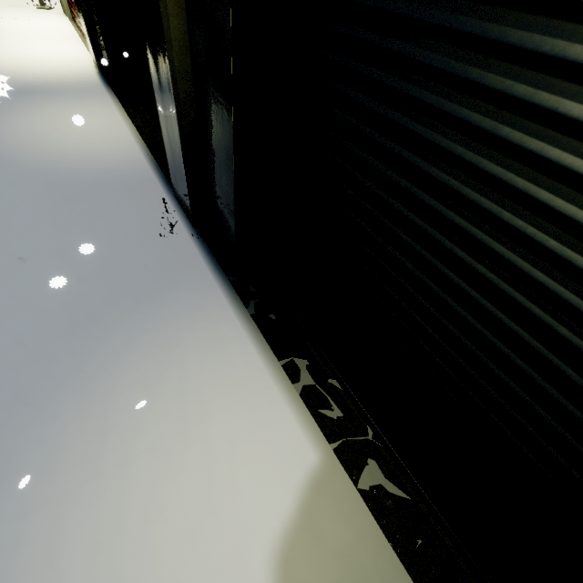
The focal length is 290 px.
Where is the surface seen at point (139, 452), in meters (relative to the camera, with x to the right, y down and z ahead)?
(-1.24, 1.31, 2.38)

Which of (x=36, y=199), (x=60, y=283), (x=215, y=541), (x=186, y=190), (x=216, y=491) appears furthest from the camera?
(x=36, y=199)

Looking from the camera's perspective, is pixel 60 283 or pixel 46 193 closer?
pixel 60 283

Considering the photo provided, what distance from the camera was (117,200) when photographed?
4555 millimetres

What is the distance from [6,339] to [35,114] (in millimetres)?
5933

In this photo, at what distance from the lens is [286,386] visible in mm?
2910

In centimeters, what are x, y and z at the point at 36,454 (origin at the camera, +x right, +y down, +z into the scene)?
(-200, 128, 229)

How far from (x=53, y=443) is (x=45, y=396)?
0.45 m

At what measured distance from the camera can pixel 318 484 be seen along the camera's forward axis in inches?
94.6

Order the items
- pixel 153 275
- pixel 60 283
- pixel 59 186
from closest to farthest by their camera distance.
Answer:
pixel 60 283, pixel 153 275, pixel 59 186

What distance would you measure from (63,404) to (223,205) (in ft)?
8.27

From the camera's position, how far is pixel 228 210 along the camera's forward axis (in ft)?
11.2

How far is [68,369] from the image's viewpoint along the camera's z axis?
2.75 metres

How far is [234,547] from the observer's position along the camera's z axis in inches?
82.1

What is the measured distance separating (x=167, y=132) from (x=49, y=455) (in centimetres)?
373

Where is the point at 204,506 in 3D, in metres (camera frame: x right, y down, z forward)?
(-0.66, 1.63, 2.22)

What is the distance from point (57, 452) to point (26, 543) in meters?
0.55

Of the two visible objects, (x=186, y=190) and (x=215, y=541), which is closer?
(x=215, y=541)

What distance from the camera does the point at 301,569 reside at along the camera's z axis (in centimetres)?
204

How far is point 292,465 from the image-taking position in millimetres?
2467

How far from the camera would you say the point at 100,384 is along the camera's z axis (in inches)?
106

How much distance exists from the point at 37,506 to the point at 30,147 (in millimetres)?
5972

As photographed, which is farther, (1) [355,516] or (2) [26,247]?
(2) [26,247]
